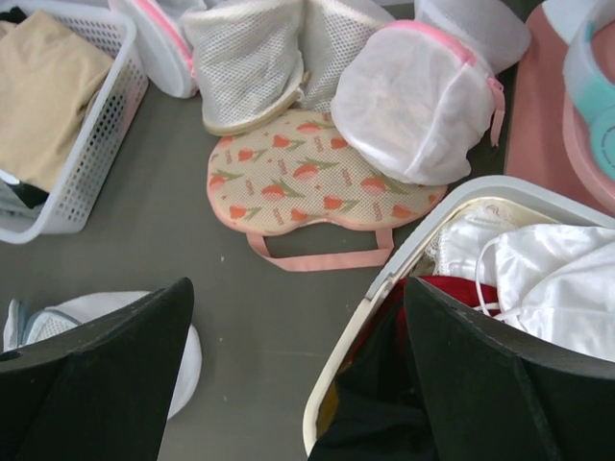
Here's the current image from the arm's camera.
[INFO] the red garment at (459, 288) distance (gripper tips): 7.1 inches
[INFO] Euclidean distance to the white garment at (553, 269) from fingertips: 8.2 inches
[INFO] fingertip plane to the white bin at (545, 206): 4.5 inches
[INFO] left or right the white bin at (545, 206): right
